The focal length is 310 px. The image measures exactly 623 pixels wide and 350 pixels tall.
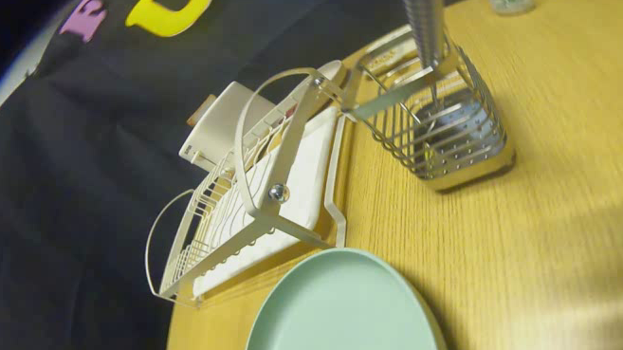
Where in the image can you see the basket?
(443, 130)

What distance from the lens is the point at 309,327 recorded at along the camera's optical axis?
0.740 ft

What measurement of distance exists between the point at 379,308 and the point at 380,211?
0.09 metres

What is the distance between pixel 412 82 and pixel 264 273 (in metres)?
0.28

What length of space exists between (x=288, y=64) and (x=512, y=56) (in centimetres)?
61.9

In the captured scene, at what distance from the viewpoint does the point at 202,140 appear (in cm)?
58.0

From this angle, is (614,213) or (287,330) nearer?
(614,213)

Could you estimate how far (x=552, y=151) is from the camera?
158 mm

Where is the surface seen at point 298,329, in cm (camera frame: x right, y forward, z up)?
(-1.9, 23.6, -14.7)

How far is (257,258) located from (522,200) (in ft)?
0.88

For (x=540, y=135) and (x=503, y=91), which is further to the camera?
(x=503, y=91)

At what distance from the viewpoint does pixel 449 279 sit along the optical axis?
16.1 cm

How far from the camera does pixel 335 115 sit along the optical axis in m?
0.40

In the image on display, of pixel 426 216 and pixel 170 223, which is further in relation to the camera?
pixel 170 223

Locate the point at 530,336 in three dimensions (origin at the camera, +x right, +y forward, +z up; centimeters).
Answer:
(10.4, 10.3, -8.8)

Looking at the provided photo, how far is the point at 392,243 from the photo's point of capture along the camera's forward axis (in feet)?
0.71

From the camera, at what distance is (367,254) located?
0.610ft

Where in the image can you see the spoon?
(422, 16)

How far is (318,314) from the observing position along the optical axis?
0.23 meters
